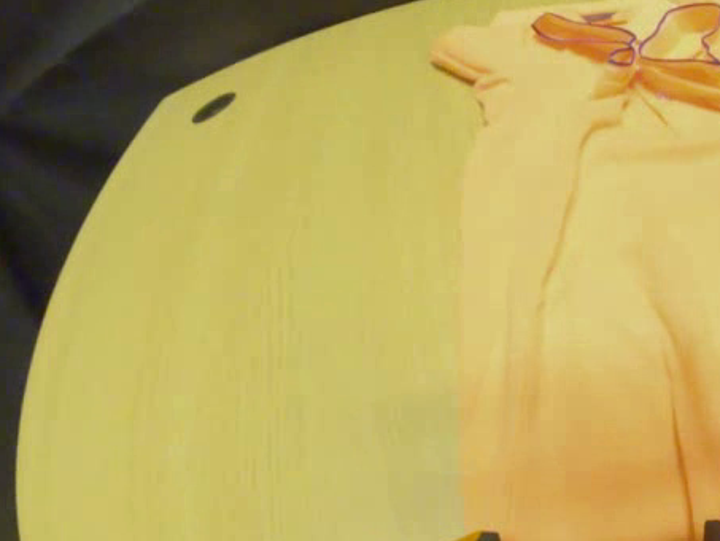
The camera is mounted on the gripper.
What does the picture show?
It shows a light orange garment laid out on a yellowish, round-edged table against a dark background.
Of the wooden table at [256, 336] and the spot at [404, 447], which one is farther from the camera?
wooden table at [256, 336]
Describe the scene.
A light orange piece of clothing, apparently a shirt, lies on a yellowish table with a curved edge and a dark oval spot near its upper left. At the top right, orange fabric with dark purple edging sits around the garment's upper part. The area beyond the table is dark, and tips of what is likely the gripper show at the bottom edge.
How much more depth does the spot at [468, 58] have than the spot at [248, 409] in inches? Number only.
4.6
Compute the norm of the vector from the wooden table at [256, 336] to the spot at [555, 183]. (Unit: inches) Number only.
7.1
